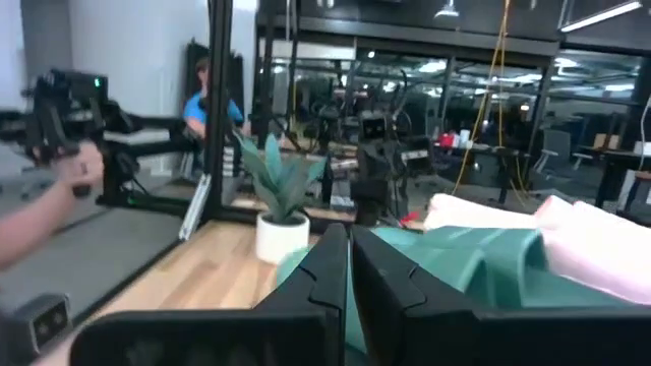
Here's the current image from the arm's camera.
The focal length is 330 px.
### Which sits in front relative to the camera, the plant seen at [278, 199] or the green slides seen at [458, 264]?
The green slides is in front.

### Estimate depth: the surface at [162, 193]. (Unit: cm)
Its depth is about 83.9 centimeters.

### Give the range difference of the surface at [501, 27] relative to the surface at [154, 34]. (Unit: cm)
The gap is 104.4 centimeters.

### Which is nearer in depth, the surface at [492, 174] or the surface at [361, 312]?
The surface at [361, 312] is nearer the lens.

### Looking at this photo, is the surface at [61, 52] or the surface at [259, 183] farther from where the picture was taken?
The surface at [61, 52] is the farther one.

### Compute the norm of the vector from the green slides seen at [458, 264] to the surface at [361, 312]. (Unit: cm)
They're about 10.4 centimeters apart.

